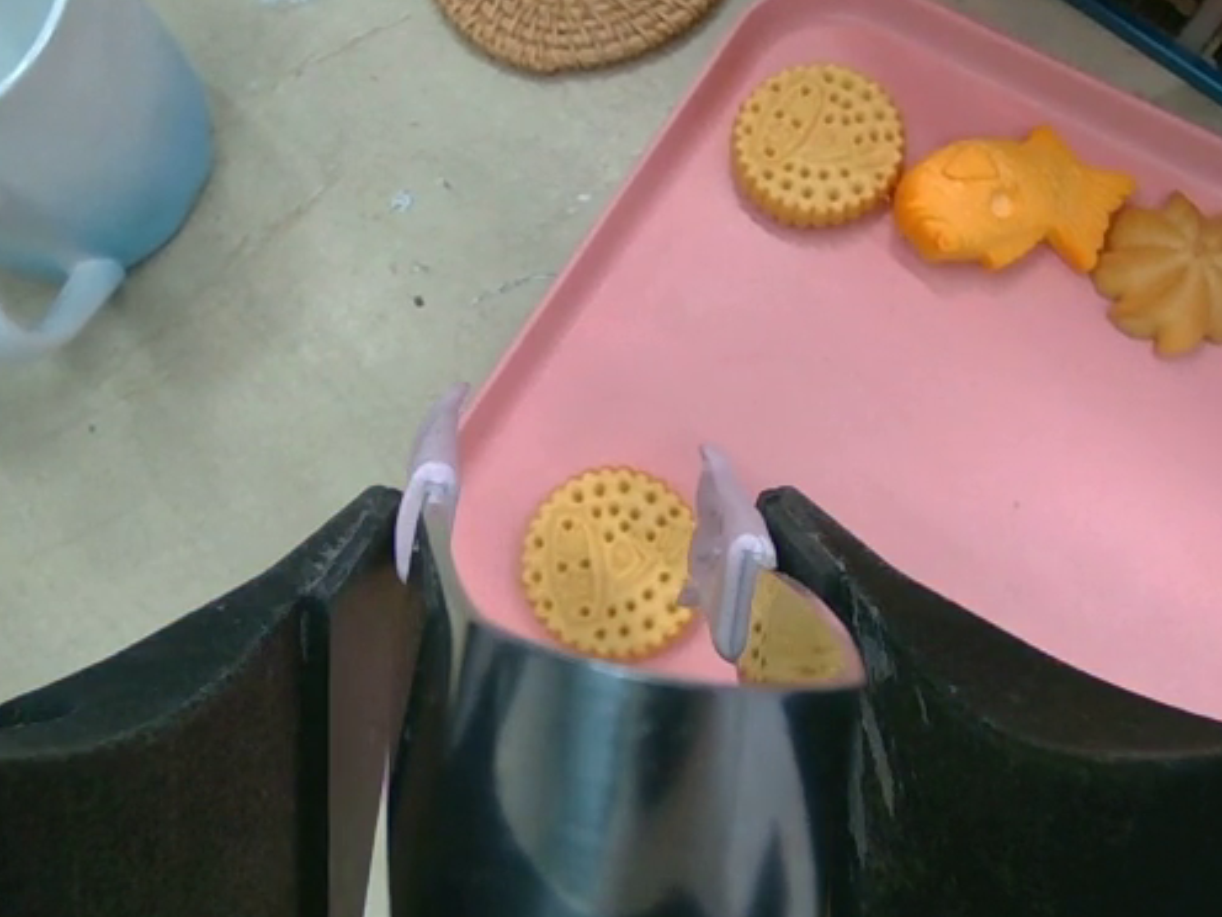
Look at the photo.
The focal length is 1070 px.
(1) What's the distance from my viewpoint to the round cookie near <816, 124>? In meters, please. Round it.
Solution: 0.30 meters
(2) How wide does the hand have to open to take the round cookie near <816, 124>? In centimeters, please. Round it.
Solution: 5 centimeters
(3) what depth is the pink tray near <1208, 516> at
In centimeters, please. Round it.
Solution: 27 centimeters
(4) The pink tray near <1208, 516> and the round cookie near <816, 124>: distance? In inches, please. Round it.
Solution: 6 inches
